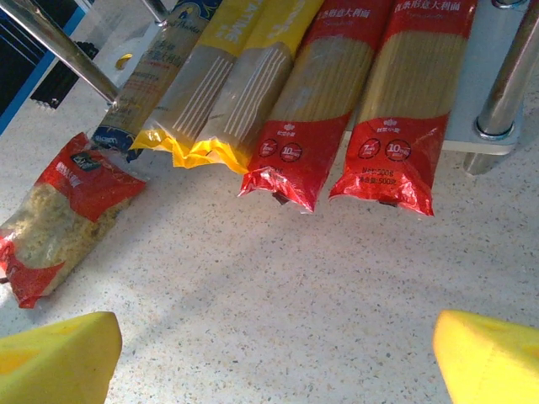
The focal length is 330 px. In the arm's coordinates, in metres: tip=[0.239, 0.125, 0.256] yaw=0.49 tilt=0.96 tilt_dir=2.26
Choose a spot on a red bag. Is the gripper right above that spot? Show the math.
Red bag: at (73, 202)
Spot straight below the gripper: (351, 358)
Gap right in the picture ≈ -0.330 m
Gap up in the picture ≈ 0.189 m
Picture right, in the arm's axes = (cos(yaw), sin(yaw)) = (cos(0.49), sin(0.49)) = (0.882, 0.471)
Picture up, in the arm's axes = (-sin(yaw), cos(yaw)) = (-0.471, 0.882)
Move = gap right · picture right + gap up · picture up = -0.330 · (0.882, 0.471) + 0.189 · (-0.471, 0.882) = (-0.380, 0.011) m
Goal = tip + move = (0.239, 0.125) + (-0.380, 0.011) = (-0.141, 0.136) m
Length of the move = √((-0.380)² + 0.011²) = 0.380 m
Lined up (within 0.02 m)? 0.380 ≥ 0.02, so no
